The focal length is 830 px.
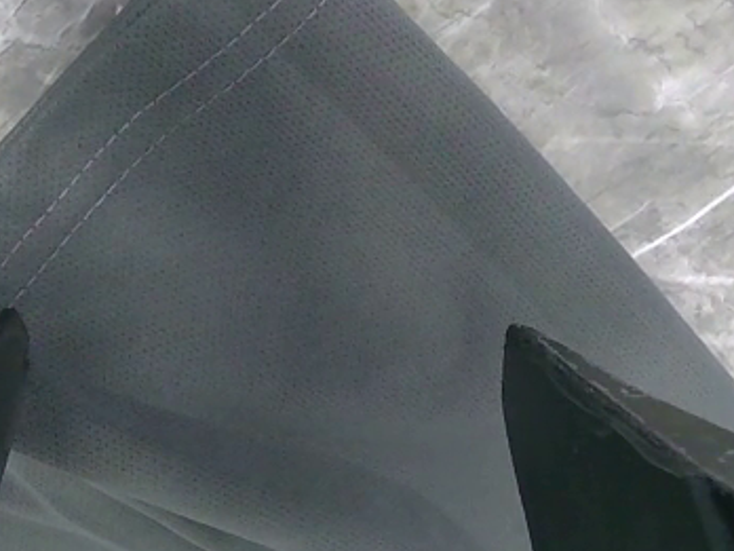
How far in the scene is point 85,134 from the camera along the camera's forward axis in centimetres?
14.8

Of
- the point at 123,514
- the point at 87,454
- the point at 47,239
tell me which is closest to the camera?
the point at 47,239

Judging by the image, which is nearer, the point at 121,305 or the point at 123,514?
the point at 121,305

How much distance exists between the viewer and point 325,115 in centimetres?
16.1

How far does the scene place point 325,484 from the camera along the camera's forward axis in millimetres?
200

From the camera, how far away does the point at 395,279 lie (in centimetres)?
18.1

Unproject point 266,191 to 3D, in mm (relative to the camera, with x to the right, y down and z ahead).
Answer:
(-20, -17, 166)

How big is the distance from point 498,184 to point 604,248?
0.102 ft

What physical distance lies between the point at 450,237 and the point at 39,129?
87mm

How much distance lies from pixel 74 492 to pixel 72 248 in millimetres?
65

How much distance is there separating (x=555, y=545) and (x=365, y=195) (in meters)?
0.08

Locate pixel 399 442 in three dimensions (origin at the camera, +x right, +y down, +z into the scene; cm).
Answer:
(0.7, 4.0, 20.2)

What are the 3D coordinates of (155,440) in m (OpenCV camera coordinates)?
(-0.047, 0.036, 0.179)

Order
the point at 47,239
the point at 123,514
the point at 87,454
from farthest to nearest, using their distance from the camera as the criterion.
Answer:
1. the point at 123,514
2. the point at 87,454
3. the point at 47,239

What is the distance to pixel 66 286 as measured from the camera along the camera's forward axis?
0.16 m

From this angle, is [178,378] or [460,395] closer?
[178,378]

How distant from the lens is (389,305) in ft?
0.60

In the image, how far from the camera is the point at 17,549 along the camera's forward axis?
19.2cm

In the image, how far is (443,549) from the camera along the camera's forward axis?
221 mm

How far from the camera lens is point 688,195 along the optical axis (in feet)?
0.63

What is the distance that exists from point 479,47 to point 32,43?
8.6 centimetres

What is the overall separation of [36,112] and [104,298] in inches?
1.56

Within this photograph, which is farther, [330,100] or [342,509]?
[342,509]
